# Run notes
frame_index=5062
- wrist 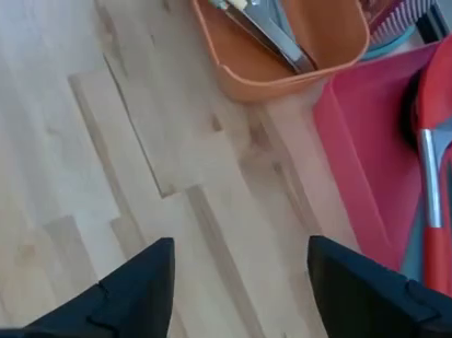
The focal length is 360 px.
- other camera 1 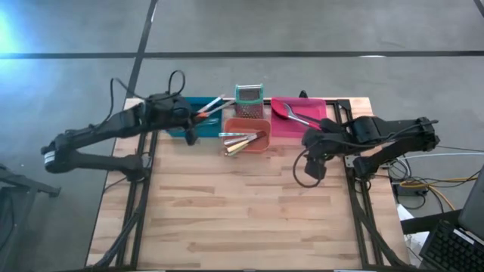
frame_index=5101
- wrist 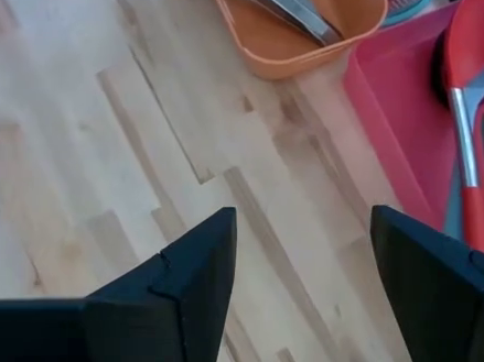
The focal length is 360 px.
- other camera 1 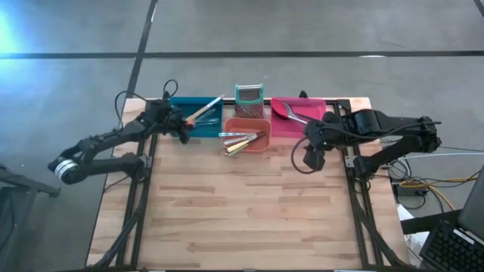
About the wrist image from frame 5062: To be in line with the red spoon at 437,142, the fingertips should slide 0.212 meters to the right.
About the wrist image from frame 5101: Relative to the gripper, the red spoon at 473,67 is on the right.
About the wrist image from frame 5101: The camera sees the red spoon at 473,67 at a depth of 0.362 meters.
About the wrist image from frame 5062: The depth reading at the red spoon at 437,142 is 0.357 meters.
